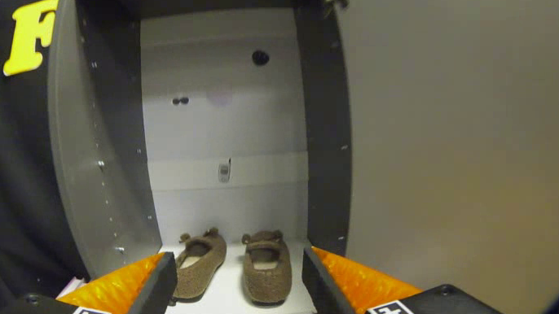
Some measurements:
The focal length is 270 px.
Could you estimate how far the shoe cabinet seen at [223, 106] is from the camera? 53.2 cm
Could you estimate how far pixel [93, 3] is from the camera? 25.2 cm
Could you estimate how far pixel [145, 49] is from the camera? 47.9 cm
